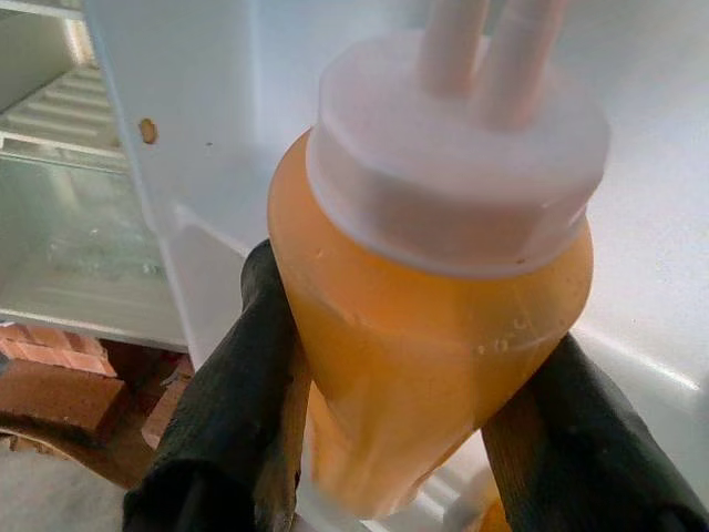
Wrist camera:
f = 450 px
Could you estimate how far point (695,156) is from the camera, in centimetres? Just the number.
13.4
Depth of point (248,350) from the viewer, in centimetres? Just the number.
6.1
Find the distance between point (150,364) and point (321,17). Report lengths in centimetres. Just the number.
80.7
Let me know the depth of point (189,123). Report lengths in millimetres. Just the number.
240
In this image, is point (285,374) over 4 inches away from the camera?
nope
